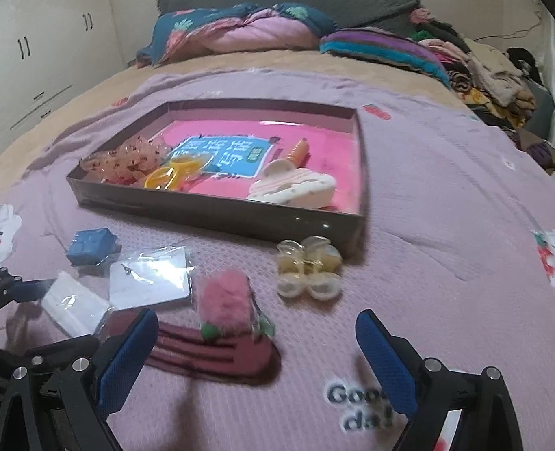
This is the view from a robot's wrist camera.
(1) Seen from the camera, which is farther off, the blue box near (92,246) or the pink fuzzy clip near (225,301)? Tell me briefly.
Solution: That would be the blue box.
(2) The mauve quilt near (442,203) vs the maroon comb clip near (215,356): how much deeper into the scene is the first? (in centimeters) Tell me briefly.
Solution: Just about 9.3cm.
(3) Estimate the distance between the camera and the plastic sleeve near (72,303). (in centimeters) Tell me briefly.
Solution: Depth: 13.0cm.
